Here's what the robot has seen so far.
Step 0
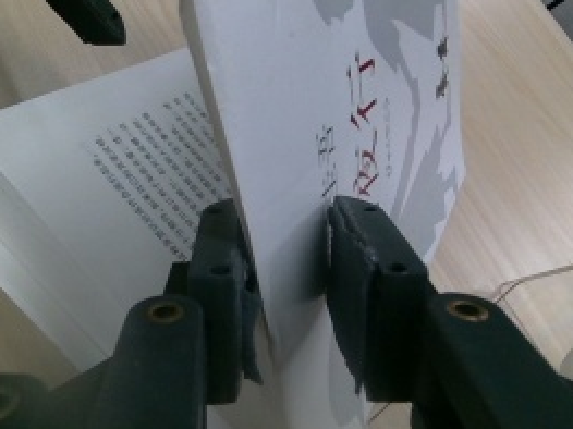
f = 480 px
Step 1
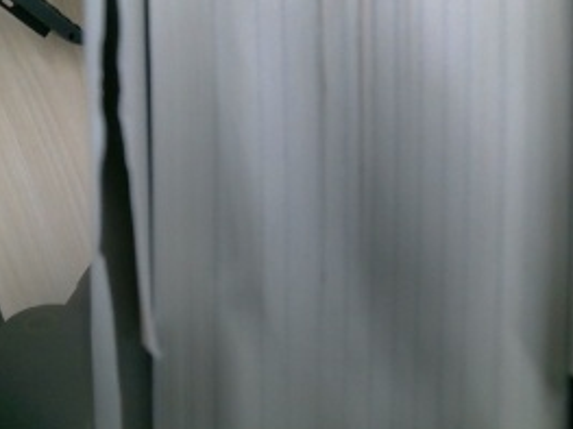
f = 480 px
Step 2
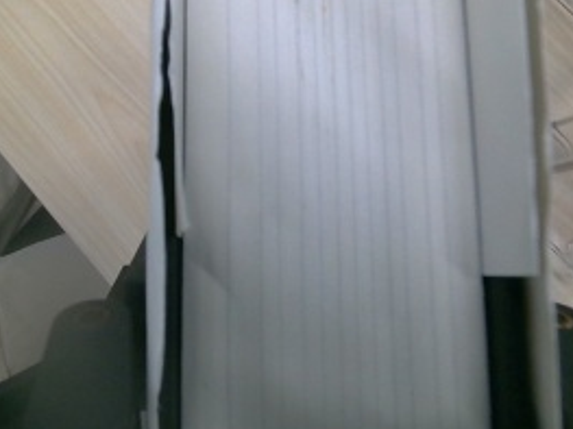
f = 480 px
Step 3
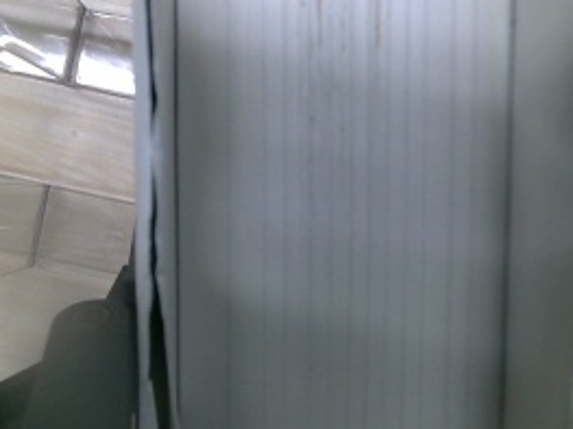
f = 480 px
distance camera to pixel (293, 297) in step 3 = 3 inches.
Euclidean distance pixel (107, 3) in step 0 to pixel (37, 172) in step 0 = 3 inches.
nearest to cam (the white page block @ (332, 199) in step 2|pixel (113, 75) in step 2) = The white page block @ (332, 199) in step 2.
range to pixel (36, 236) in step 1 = 9 inches.
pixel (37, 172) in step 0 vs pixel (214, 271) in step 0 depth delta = 3 inches.
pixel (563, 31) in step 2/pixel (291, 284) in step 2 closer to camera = Pixel (291, 284) in step 2.
